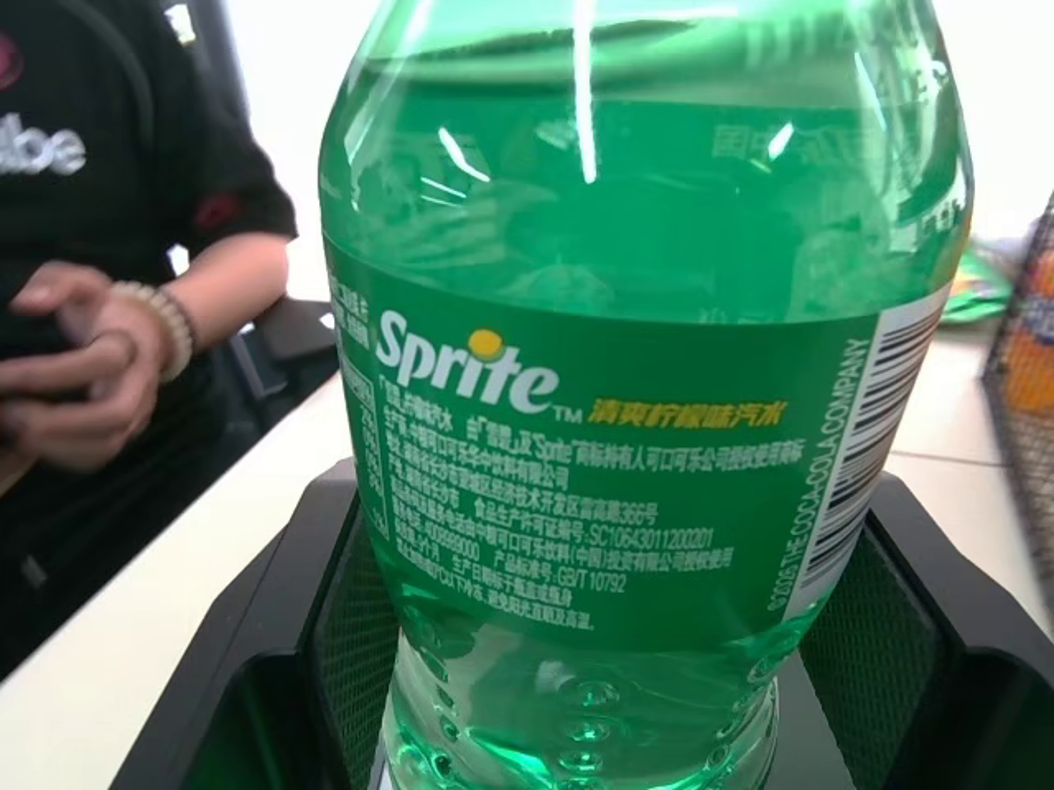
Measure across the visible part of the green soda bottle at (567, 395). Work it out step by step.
True span ≈ 5.1 cm
Opposite edges: (348, 395), (908, 395)
Span in pixels = 908 − 348 = 560 px
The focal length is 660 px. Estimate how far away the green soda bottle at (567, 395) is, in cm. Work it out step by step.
Distance from the camera = focal length × true span ÷ span in pixels = 660 × 5.1 ÷ 560 = 6.0 cm
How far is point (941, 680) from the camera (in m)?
0.06
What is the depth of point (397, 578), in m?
0.07
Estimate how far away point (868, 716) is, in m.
0.07
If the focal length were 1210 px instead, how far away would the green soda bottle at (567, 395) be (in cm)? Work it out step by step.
Distance from the camera = focal length × true span ÷ span in pixels = 1210 × 5.1 ÷ 560 = 11.0 cm
